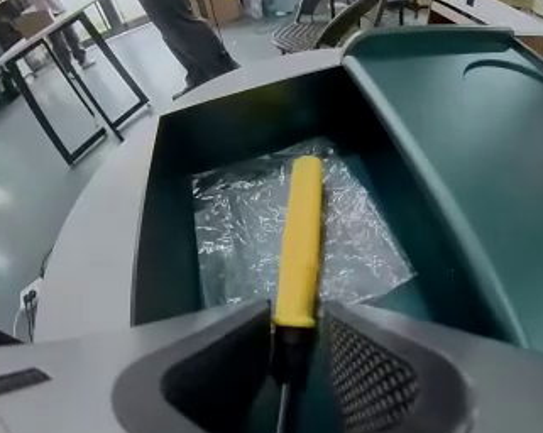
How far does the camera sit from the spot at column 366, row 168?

about 0.148 m

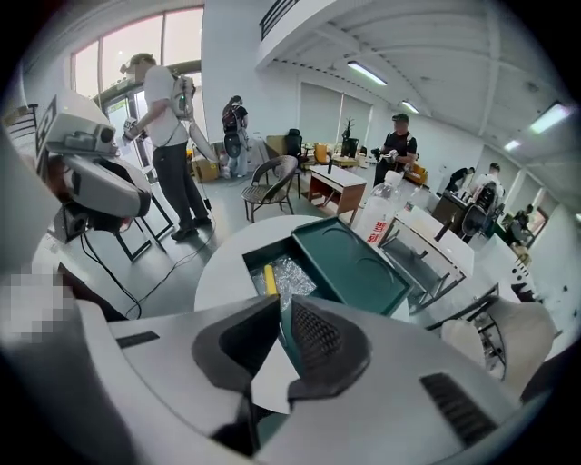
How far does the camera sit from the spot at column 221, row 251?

about 0.345 m

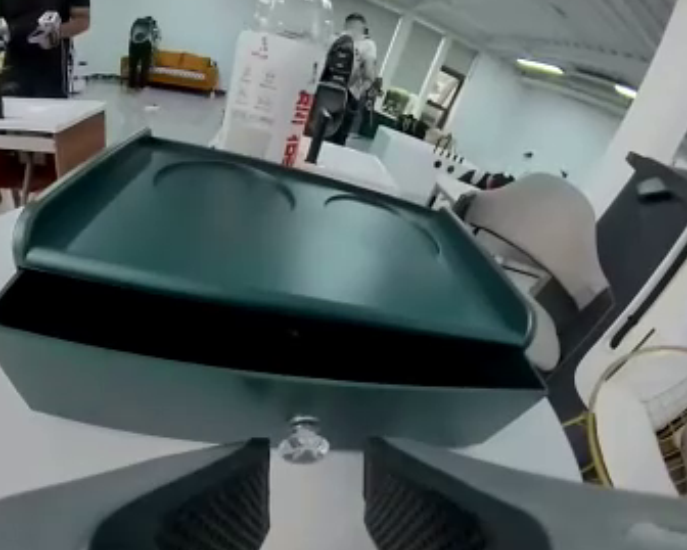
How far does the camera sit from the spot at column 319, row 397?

about 0.118 m

